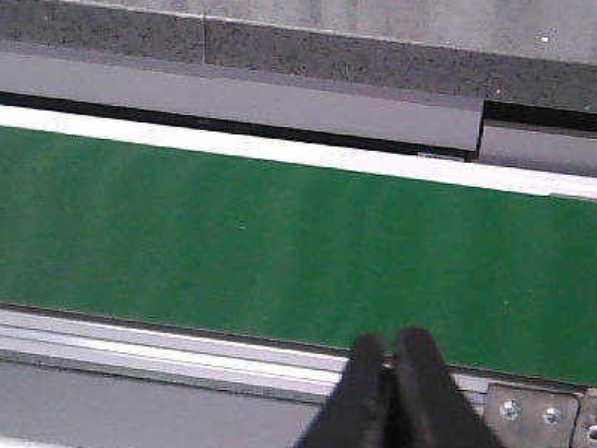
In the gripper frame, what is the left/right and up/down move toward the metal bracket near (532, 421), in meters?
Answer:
0.051 meters to the right / 0.108 meters down
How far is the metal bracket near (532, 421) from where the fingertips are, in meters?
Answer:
About 0.178 meters
